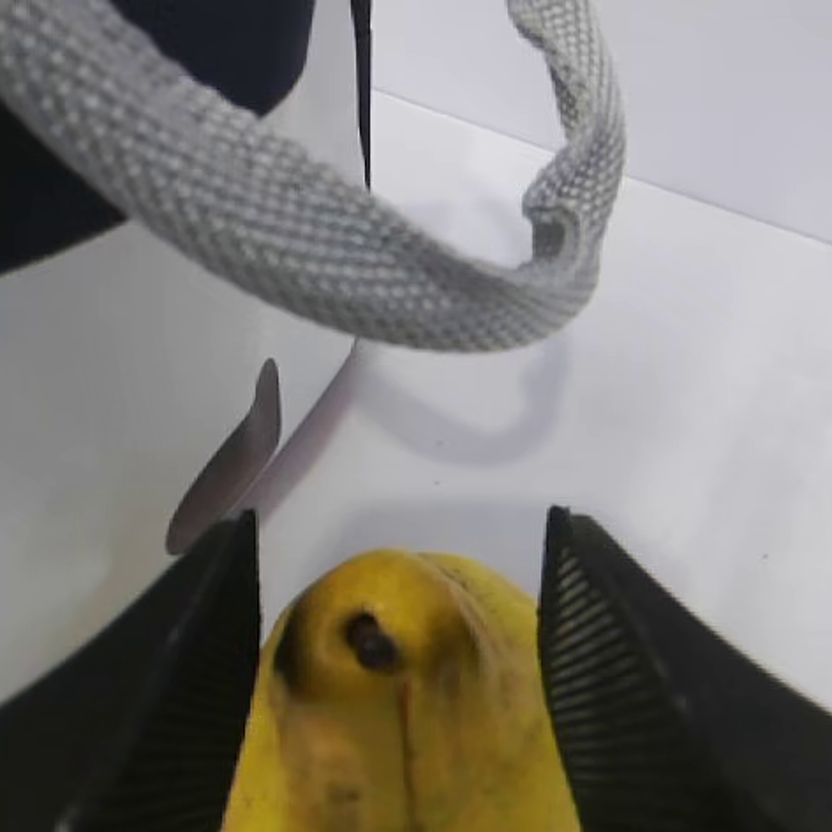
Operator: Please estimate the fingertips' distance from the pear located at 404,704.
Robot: 1.8 cm.
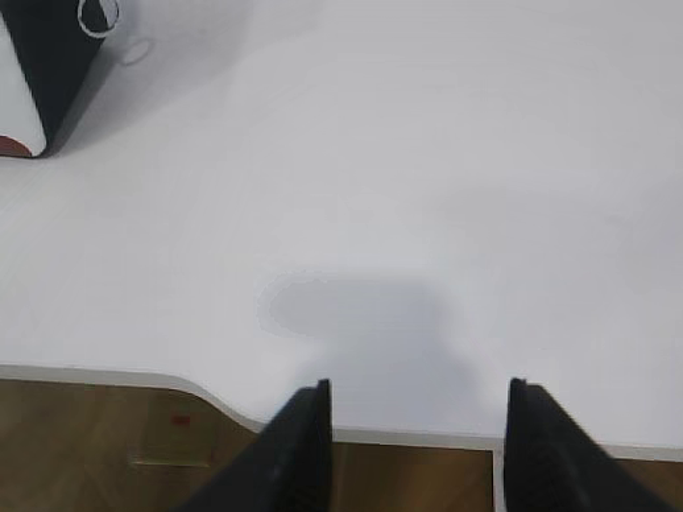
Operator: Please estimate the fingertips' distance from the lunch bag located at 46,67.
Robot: 37.9 cm.
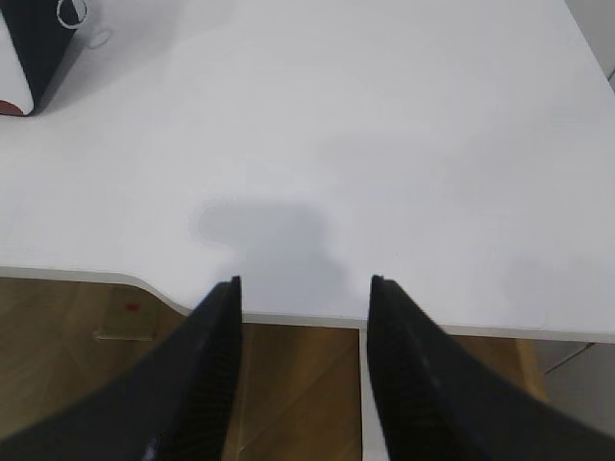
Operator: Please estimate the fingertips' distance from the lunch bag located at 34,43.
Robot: 37.9 cm.
